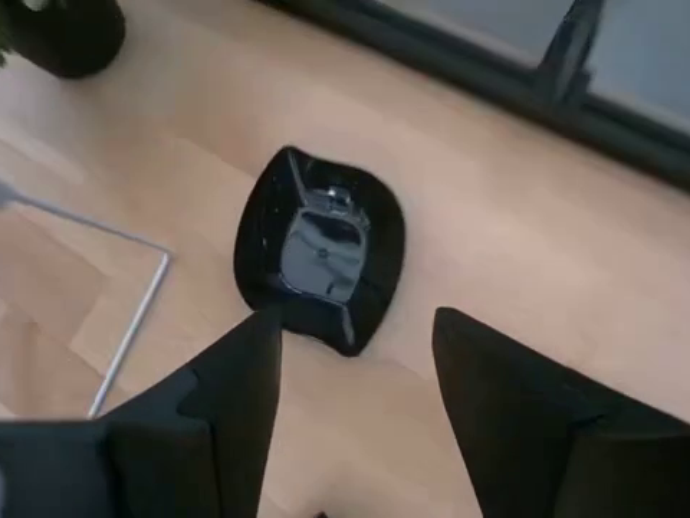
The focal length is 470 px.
Tell me how far into the scene point (546, 75) sits, measured from the camera. Answer in a sentence.
I'd estimate 250 mm.
please estimate depth for point (304, 287)
Answer in a sentence.
The depth is 243 mm.
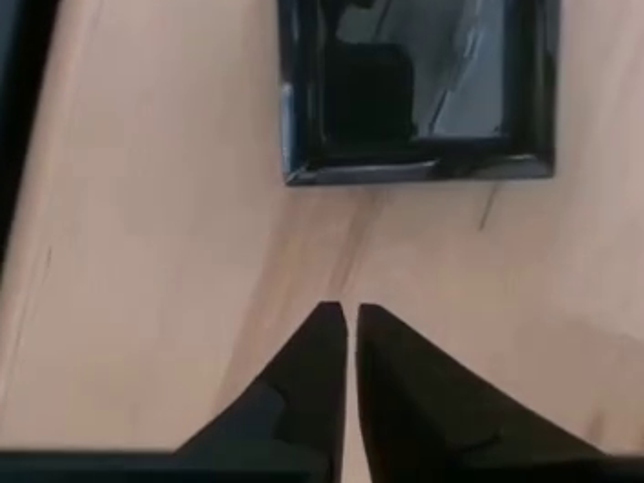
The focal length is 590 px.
Tell me how far into the scene point (11, 265) sits, measured from the camera. Answer in a sentence.
I'd estimate 173 mm.
please estimate depth for point (551, 0)
Answer in a sentence.
The depth is 134 mm.
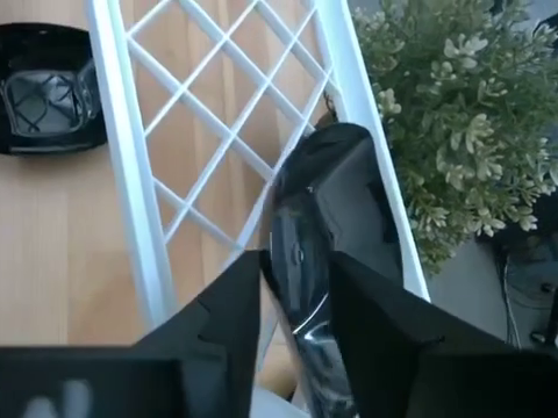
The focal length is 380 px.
Tell me how far into the scene point (484, 185) sits, measured from the camera. Answer in a sentence.
I'd estimate 224 mm.
please estimate depth for point (543, 323)
Answer in a sentence.
The depth is 2569 mm.
